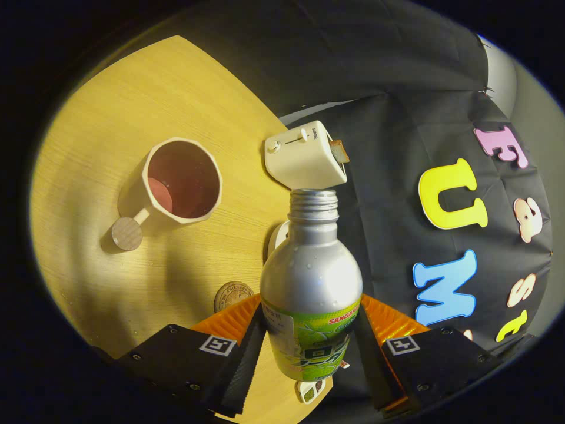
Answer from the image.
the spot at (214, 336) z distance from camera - 2.8 inches.
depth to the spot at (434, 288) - 17.8 inches.
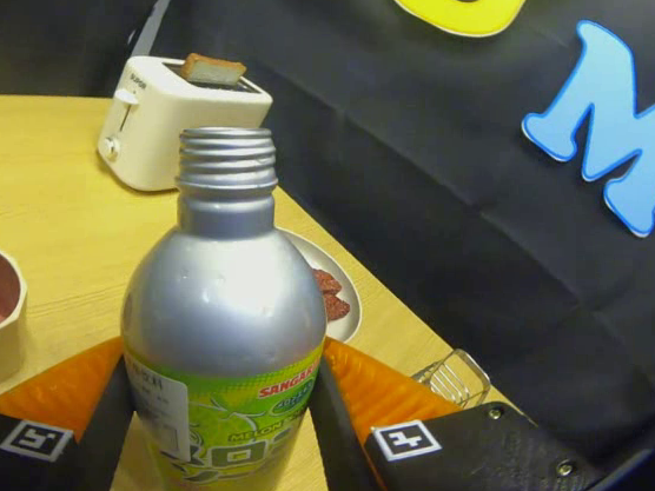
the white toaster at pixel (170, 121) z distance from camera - 15.2 inches.
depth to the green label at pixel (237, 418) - 3.9 inches.
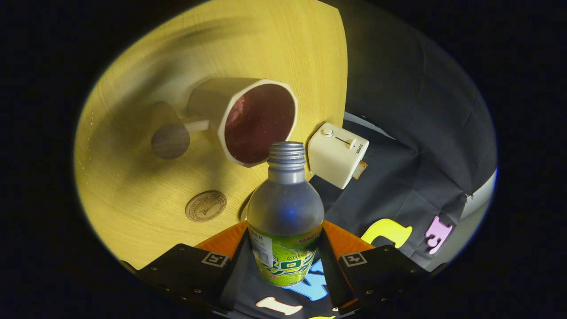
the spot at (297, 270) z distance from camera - 4.1 inches.
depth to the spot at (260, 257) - 4.1 inches.
